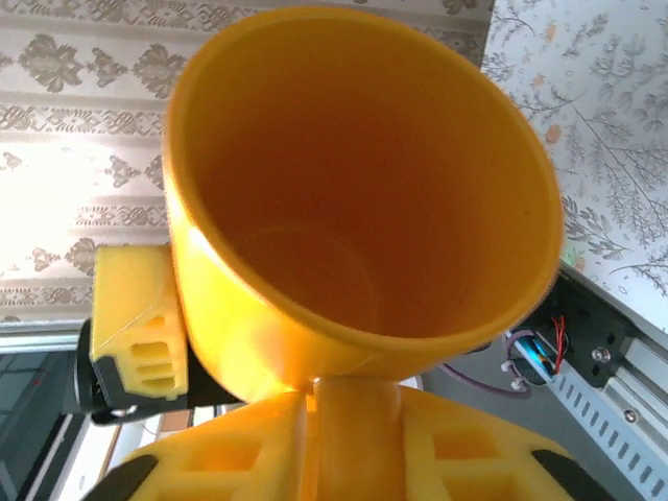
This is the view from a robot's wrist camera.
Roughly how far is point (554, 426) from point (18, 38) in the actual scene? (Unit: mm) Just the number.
772
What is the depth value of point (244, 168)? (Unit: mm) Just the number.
113
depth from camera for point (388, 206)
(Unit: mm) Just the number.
130
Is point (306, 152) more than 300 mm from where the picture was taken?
no
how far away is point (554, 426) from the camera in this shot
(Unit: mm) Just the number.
419
